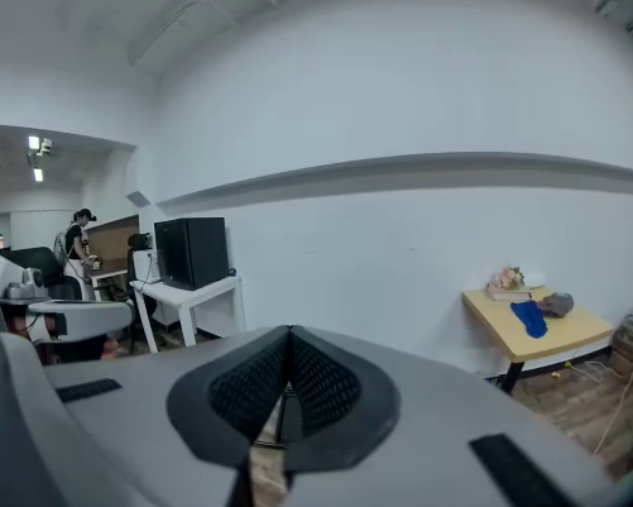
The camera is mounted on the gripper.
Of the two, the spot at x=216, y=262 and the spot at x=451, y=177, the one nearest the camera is the spot at x=451, y=177.
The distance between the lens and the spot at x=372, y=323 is 124.0 centimeters.
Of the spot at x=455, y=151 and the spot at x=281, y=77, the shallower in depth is the spot at x=455, y=151.
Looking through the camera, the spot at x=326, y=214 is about 122.0 centimeters away.
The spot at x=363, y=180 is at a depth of 111.5 centimeters.
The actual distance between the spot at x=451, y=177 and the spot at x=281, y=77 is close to 127.1 centimeters.
